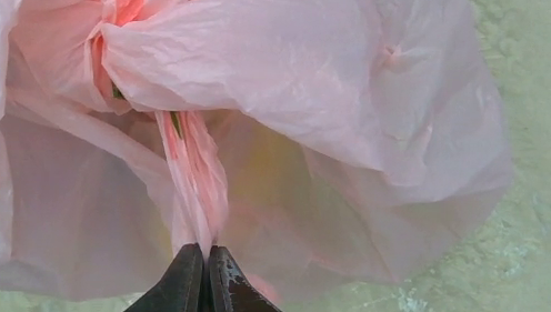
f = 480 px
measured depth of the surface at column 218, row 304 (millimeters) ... 94
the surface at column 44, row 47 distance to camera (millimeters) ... 133
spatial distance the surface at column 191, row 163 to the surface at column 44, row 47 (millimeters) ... 55
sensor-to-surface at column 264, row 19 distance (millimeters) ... 122
